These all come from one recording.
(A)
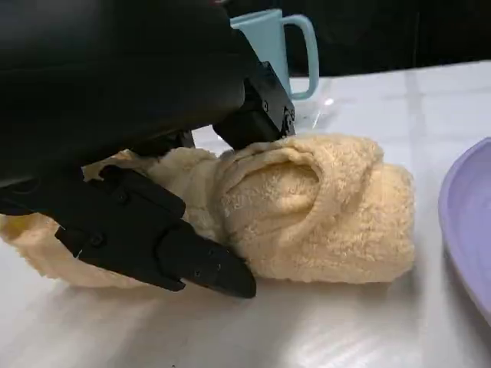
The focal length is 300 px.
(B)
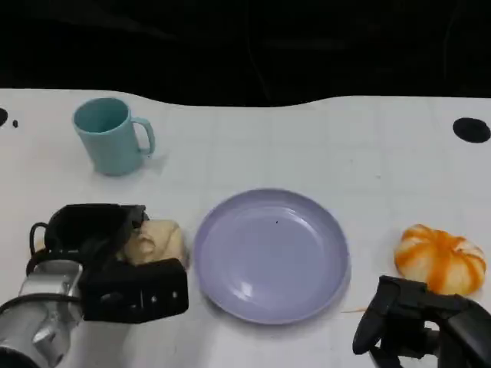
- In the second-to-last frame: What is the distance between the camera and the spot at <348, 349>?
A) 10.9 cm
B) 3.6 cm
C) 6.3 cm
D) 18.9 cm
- A
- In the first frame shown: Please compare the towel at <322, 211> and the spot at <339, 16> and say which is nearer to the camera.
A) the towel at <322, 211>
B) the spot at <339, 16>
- A
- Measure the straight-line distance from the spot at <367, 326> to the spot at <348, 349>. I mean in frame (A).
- 1.2 cm
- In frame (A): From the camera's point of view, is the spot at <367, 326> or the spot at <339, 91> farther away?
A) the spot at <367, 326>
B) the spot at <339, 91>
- B
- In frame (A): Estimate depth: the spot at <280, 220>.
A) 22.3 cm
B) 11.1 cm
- B
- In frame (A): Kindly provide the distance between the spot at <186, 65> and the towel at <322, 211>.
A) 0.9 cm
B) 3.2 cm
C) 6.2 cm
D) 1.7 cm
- C
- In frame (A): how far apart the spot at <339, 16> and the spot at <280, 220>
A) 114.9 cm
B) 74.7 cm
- B
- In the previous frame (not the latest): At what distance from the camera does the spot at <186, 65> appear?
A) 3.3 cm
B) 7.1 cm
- B
